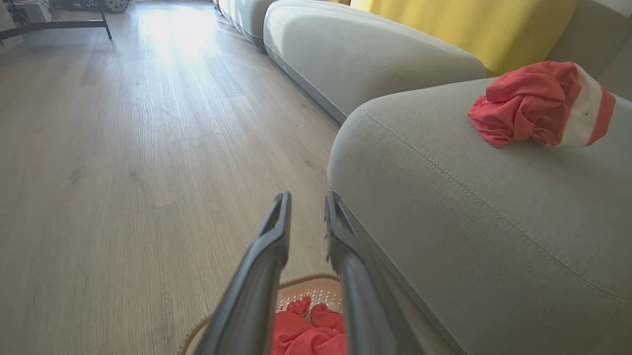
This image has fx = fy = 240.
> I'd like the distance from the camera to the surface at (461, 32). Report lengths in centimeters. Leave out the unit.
102.1
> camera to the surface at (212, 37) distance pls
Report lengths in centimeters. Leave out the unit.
183.9
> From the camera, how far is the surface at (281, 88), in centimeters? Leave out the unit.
131.0
